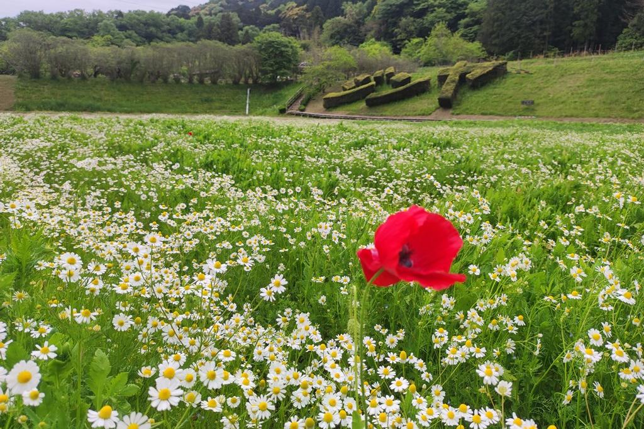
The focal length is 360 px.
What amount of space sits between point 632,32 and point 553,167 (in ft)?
227

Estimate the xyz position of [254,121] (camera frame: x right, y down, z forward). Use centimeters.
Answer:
(-298, -412, 1576)

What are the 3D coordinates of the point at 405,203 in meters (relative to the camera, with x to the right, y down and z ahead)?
(1.06, -0.14, 4.55)

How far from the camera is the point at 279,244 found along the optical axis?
10.2 feet

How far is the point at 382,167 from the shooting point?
616cm

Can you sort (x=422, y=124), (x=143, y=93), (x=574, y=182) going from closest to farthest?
1. (x=574, y=182)
2. (x=422, y=124)
3. (x=143, y=93)

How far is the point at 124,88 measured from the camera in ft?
143

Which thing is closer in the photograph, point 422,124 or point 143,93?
point 422,124

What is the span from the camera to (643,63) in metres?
30.3

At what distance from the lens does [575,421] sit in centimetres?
159

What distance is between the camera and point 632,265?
269 centimetres

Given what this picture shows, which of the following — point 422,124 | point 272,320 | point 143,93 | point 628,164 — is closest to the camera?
point 272,320

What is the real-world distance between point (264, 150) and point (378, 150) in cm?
238

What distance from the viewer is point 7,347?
1154 mm

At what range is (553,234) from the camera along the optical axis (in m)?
3.73

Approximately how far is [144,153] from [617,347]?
6683 millimetres

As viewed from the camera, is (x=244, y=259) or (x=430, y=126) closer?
(x=244, y=259)

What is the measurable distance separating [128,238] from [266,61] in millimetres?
56624

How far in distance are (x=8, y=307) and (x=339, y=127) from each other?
432 inches

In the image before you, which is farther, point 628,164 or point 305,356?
point 628,164

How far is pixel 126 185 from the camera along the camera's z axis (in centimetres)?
436

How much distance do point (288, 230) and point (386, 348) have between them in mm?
1626

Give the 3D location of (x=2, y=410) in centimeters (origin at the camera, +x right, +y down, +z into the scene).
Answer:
(-83, 51, 92)
